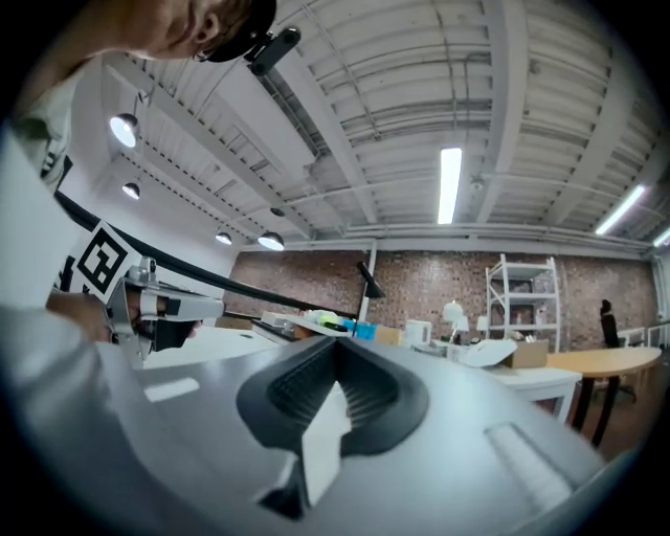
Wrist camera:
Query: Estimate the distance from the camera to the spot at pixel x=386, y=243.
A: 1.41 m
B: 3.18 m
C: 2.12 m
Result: B: 3.18 m
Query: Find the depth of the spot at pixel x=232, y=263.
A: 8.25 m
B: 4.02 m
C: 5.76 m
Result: C: 5.76 m
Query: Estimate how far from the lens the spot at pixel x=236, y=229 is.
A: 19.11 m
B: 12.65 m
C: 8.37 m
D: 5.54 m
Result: D: 5.54 m
